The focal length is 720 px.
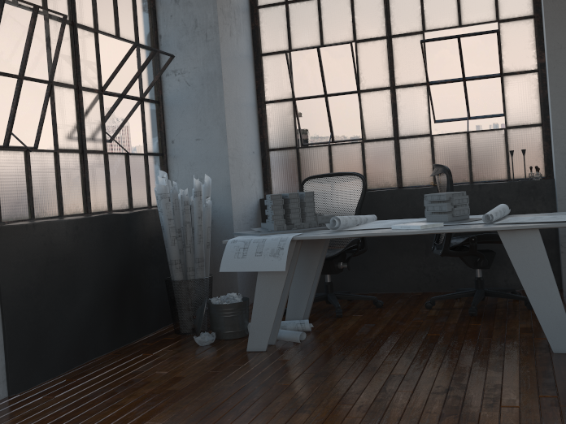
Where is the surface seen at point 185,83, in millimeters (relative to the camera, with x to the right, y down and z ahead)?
(-828, -1098, 6093)

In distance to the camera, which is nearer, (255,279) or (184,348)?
(184,348)

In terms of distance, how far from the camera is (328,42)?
656cm

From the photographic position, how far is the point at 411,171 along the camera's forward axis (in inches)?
252

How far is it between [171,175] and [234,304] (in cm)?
176

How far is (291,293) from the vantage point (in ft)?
16.9

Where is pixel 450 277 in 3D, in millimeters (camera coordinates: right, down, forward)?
(1419, 555, 6194)

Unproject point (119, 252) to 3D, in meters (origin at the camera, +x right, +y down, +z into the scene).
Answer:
(-1.12, 0.27, 4.89)

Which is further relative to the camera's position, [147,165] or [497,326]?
[147,165]

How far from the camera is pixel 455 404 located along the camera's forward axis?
317 cm

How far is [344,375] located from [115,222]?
1.99 meters

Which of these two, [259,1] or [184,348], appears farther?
[259,1]

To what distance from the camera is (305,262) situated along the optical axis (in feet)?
16.8

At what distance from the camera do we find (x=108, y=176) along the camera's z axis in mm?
5303

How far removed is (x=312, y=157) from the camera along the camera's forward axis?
667 centimetres

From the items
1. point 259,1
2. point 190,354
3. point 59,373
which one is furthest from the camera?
point 259,1

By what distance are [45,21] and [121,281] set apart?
1776 millimetres

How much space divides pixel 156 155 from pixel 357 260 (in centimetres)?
199

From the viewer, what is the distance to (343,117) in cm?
664

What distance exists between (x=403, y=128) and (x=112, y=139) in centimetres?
254

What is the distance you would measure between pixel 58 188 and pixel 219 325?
1413 millimetres

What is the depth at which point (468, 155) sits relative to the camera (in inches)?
246

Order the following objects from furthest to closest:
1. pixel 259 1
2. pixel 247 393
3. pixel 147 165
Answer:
pixel 259 1 → pixel 147 165 → pixel 247 393
